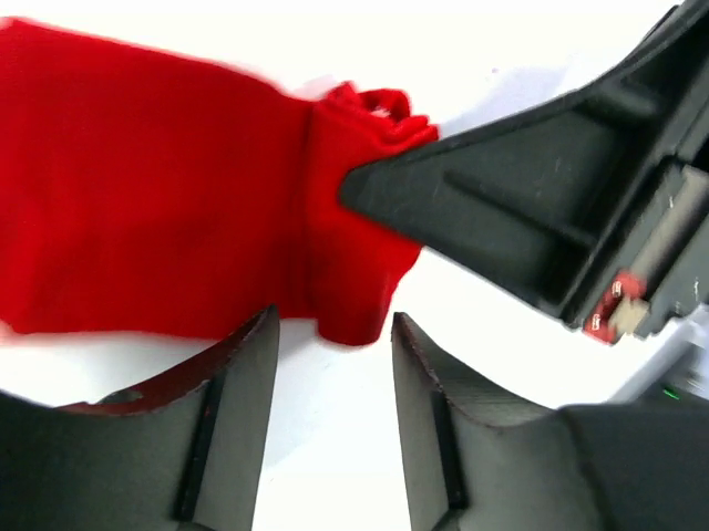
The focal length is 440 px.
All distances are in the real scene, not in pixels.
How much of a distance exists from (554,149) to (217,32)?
0.108 m

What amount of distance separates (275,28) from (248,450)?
0.129 metres

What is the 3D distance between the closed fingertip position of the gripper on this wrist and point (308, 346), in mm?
35

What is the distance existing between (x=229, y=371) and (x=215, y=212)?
6.9 centimetres

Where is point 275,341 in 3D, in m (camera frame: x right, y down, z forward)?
(-0.025, 0.023, 0.139)

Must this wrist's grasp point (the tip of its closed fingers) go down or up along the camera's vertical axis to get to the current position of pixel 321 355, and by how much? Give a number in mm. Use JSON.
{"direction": "down", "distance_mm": 19}

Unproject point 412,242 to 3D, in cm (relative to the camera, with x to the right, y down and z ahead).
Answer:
(2.1, -0.9, 15.6)

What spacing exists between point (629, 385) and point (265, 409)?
1.315ft

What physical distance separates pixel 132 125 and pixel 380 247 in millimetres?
87

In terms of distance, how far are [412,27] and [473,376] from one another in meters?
0.144

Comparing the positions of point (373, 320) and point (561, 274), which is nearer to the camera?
point (561, 274)

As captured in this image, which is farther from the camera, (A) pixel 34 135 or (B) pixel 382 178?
(B) pixel 382 178

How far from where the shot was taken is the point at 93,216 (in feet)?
0.409

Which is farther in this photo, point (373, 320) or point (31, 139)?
point (373, 320)

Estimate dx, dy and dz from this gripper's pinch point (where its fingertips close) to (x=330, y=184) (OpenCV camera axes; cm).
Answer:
(-0.2, -4.7, 0.2)

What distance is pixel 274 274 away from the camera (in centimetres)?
16.2

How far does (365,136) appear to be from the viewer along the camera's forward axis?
0.145 meters

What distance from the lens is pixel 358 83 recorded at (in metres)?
0.163

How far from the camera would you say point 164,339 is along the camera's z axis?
5.67 inches

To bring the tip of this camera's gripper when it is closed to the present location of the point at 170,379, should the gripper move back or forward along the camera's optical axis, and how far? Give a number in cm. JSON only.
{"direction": "back", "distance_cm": 6.4}

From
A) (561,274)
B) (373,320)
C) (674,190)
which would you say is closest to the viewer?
(674,190)

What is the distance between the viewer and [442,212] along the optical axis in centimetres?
14.1

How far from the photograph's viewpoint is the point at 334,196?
0.151m

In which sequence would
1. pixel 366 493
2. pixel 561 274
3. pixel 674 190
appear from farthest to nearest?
1. pixel 366 493
2. pixel 561 274
3. pixel 674 190

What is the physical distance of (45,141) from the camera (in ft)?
0.377

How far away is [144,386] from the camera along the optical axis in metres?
0.082

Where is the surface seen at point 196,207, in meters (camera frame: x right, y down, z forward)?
(-0.050, -0.020, 0.140)
